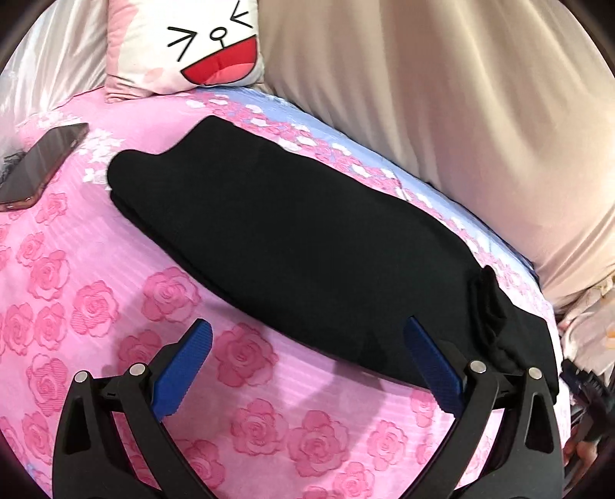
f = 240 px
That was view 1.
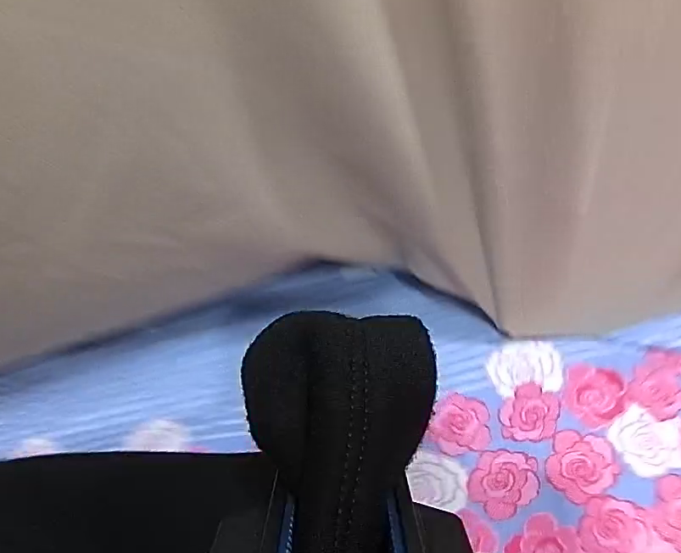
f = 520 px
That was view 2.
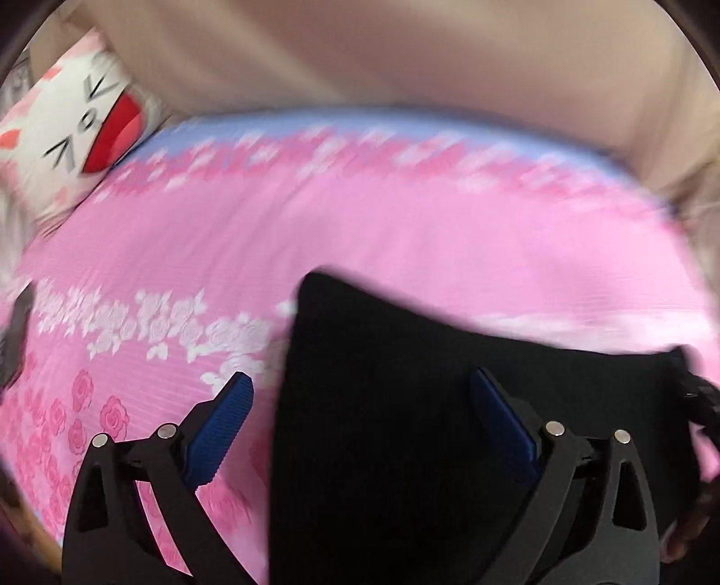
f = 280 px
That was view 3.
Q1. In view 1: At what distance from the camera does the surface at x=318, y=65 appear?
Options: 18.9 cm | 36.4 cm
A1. 36.4 cm

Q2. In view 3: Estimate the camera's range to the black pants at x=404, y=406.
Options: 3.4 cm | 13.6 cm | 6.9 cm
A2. 13.6 cm

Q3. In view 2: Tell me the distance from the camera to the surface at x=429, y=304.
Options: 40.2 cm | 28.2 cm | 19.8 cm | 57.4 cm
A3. 28.2 cm

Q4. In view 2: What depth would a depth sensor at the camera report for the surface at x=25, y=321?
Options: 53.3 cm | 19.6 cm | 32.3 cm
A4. 19.6 cm

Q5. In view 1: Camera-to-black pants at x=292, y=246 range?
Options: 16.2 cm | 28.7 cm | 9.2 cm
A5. 16.2 cm

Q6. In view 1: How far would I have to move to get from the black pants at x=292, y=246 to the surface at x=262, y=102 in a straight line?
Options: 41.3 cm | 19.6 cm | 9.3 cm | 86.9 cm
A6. 41.3 cm

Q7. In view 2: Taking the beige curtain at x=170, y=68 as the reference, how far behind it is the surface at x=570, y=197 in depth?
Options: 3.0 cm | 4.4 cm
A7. 3.0 cm

